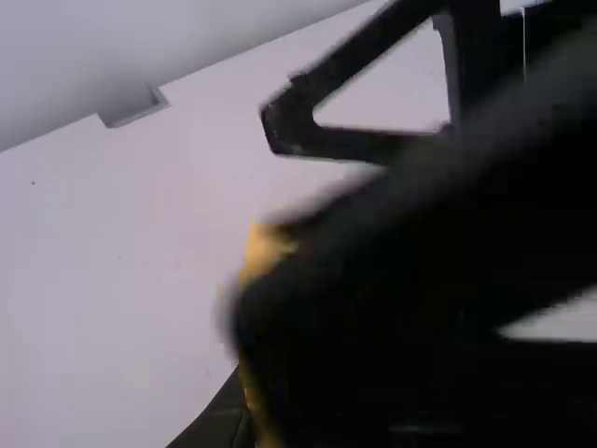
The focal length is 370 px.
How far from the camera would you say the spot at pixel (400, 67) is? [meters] 0.434m
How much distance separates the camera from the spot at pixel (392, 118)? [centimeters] 39.0cm
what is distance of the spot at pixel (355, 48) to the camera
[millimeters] 100mm
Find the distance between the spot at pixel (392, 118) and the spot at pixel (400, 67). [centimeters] 8.8cm
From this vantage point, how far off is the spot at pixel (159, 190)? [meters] 0.324m
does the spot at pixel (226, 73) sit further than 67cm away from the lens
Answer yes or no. No
